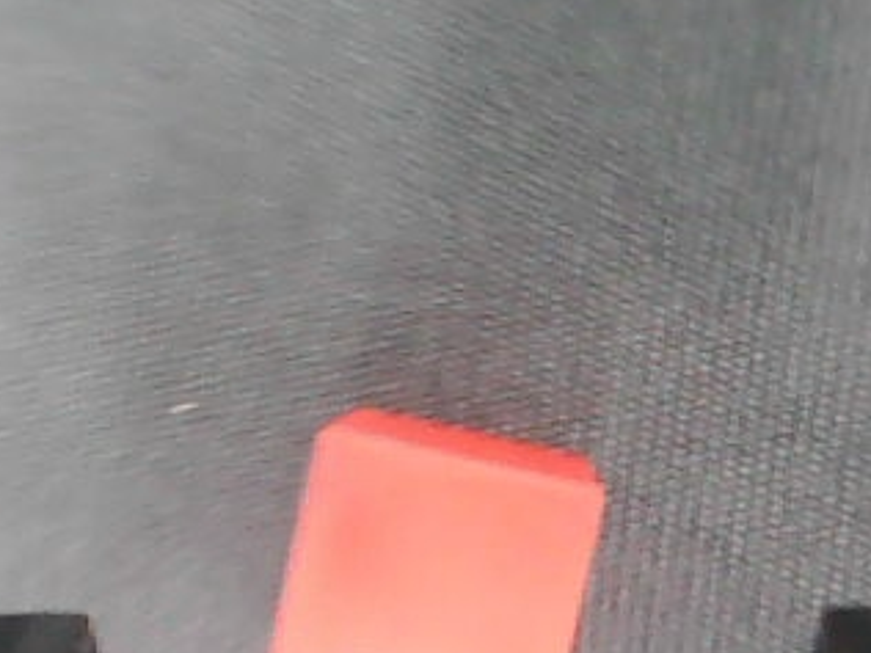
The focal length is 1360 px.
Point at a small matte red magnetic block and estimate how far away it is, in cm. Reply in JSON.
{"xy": [445, 538], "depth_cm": 16.4}
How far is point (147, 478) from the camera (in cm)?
19.5
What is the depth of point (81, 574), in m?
0.195
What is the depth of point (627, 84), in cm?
19.1
